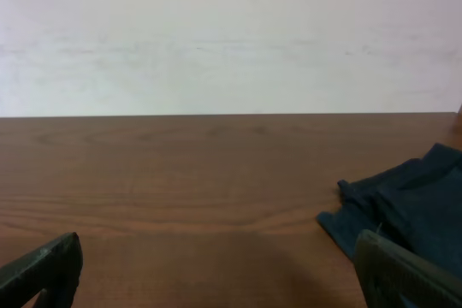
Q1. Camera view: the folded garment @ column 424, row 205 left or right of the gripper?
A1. right

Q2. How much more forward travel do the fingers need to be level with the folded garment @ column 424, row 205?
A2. about 7.9 inches

